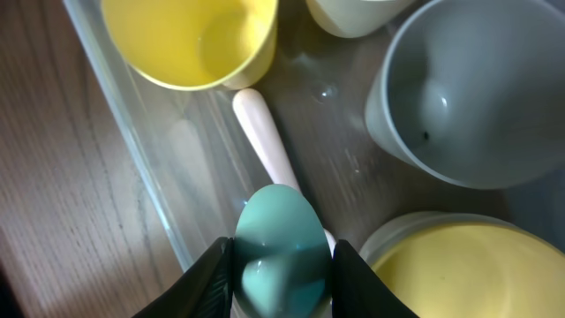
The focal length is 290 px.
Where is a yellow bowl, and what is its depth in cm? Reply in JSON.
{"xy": [195, 43], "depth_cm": 19.3}
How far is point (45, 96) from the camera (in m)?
0.220
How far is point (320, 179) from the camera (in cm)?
20.6
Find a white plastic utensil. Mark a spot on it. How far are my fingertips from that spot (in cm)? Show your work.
Where the fingertips would meet: at (279, 263), depth ≈ 9.5 cm
White plastic utensil: at (253, 116), depth ≈ 19.4 cm
Forward = object depth − fingertip depth = 19.4 − 9.5 = 9.9 cm
Right of the fingertips ≈ -1.7 cm
Down from the fingertips ≈ -6.3 cm
Distance = √(forward² + right² + down²) = √(9.9² + (-1.7)² + (-6.3)²) = 11.9 cm
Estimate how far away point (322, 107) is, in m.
0.201
